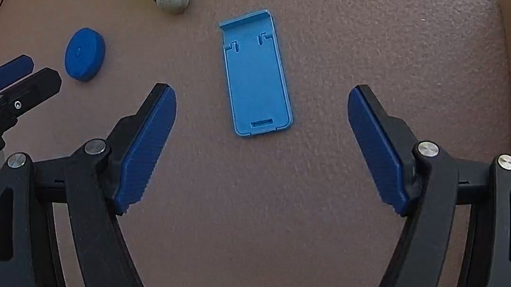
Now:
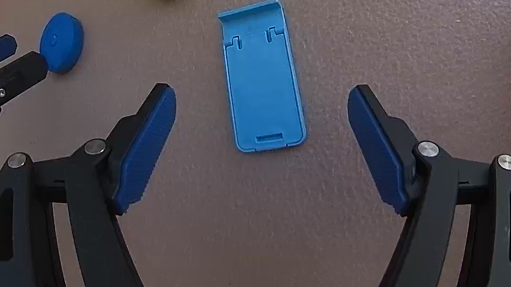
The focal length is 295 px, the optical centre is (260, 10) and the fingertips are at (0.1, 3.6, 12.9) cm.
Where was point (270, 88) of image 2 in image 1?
[261, 82]
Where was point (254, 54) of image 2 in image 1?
[248, 55]
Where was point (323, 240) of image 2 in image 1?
[310, 214]
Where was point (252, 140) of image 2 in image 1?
[248, 125]
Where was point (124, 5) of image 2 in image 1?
[140, 20]
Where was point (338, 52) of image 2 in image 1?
[318, 50]
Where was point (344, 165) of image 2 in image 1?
[325, 145]
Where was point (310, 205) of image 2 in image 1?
[297, 181]
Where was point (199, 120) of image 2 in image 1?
[205, 112]
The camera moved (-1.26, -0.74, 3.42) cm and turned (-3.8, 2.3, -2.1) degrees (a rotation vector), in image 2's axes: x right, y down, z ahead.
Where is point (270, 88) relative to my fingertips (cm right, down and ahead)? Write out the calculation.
Match in image 1: (261, 82)
Lens distortion: small
With the camera's turn undone = (261, 82) rotated by (3.8, -2.3, 2.1) degrees = (247, 61)
Disparity in y = 61 − 88 = -27 px
Pixels from centre = 61 − 10 = 51 px
Depth = (focal length × move down − pixels from centre × move ahead) / disparity = (295 × (-0.74) − 51 × 3.42) / (-27) = (-218.3 − 174.42) / (-27) = -392.72 / (-27) = 14.5 cm
Right of the camera = (x − centre x) × depth / focal length = (270 − 260) × 14.5 / 295 = 0.5 cm
Down from the camera = (y − centre y) × depth / focal length = (88 − 10) × 14.5 / 295 = 3.8 cm
Offset = (right, down, depth) − fingertips = (0.5, 3.8, 14.5) − (0.1, 3.6, 12.9) = (0.4, 0.2, 1.6) cm
Between the fingers? maybe
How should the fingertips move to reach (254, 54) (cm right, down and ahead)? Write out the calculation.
Match in image 1: (248, 55)
Lens distortion: small
With the camera's turn undone = (248, 55) rotated by (3.8, -2.3, 2.1) degrees = (235, 35)
Disparity in x = 235 − 254 = -19 px
Pixels from centre = 235 − 260 = -25 px
Depth = (focal length × move right − pixels from centre × move ahead) / disparity = (295 × (-1.26) − (-25) × 3.42) / (-19) = (-371.7 − (-85.5)) / (-19) = -286.2 / (-19) = 15.1 cm
Right of the camera = (x − centre x) × depth / focal length = (254 − 260) × 15.1 / 295 = -0.3 cm
Down from the camera = (y − centre y) × depth / focal length = (54 − 10) × 15.1 / 295 = 2.3 cm
Offset = (right, down, depth) − fingertips = (-0.3, 2.3, 15.1) − (0.1, 3.6, 12.9) = (-0.4, -1.3, 2.2) cm
Between the fingers? no
